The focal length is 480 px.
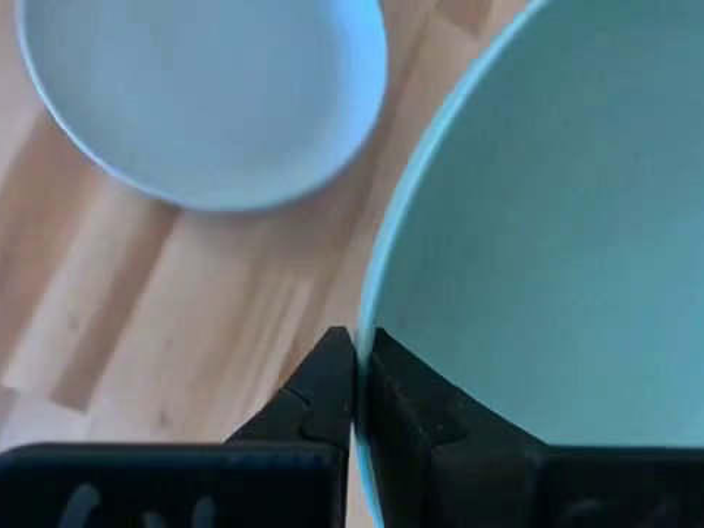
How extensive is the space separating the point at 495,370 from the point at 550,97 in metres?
0.074

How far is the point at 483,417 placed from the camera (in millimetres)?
67

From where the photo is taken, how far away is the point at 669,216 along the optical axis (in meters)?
0.146

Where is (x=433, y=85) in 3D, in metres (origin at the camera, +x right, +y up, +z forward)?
(0.056, 0.123, 0.333)

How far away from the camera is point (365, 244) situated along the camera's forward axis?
0.997 ft

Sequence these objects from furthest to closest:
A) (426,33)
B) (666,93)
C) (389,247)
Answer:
(426,33)
(666,93)
(389,247)

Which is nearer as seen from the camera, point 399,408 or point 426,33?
point 399,408

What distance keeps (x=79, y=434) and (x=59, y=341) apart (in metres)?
0.050

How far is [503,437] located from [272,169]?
0.241m

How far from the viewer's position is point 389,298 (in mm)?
113

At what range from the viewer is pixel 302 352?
0.282 meters

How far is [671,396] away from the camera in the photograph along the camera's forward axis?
0.541 ft

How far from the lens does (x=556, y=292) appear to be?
0.468 feet

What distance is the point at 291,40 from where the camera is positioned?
11.58 inches

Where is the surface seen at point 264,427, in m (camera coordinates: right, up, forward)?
(-0.011, -0.021, 0.061)

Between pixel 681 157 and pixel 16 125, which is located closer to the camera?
pixel 681 157

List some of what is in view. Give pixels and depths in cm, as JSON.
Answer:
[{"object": "round mint-green plate", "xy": [607, 220], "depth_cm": 14.1}]

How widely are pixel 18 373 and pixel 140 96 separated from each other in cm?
16.1
